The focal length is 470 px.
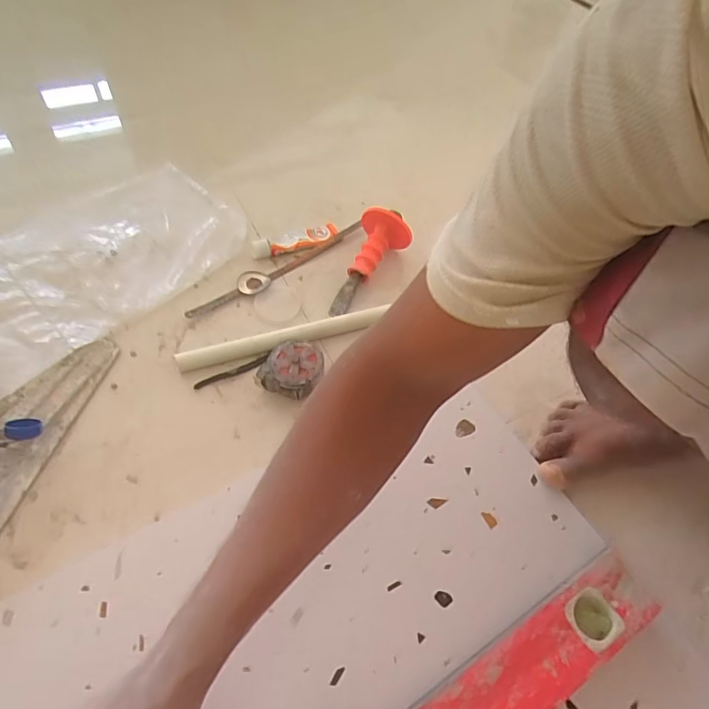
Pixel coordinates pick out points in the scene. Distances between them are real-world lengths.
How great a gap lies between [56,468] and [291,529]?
0.308m

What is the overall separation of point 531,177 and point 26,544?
0.509 metres

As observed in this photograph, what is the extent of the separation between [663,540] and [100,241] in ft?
2.540

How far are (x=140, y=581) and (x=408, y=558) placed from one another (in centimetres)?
24.5

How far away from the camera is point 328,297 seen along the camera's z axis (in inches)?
25.69

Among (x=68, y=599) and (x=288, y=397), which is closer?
(x=68, y=599)

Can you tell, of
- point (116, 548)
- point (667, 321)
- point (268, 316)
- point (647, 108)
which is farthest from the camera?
point (268, 316)

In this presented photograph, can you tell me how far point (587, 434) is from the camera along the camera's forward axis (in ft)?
1.721

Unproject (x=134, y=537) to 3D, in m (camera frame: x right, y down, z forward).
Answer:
(-0.207, 0.172, 0.443)

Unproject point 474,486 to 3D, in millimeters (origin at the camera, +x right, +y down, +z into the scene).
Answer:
(126, 139, 497)

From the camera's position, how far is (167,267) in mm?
636

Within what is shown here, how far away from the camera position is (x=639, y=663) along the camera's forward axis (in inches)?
16.33

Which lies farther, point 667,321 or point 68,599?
point 68,599

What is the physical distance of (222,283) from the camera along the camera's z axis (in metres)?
0.646

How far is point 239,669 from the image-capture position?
1.268 feet

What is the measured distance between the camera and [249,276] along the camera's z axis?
0.639m

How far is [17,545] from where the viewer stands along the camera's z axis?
0.433 meters

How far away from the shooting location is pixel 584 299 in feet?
0.717

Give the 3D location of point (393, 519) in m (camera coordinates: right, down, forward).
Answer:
(0.039, 0.164, 0.467)

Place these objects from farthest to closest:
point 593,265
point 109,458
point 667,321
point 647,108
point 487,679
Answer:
1. point 109,458
2. point 487,679
3. point 593,265
4. point 667,321
5. point 647,108

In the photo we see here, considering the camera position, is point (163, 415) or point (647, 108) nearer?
point (647, 108)

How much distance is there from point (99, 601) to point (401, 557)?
0.270 metres

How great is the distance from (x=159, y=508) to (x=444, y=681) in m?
0.300
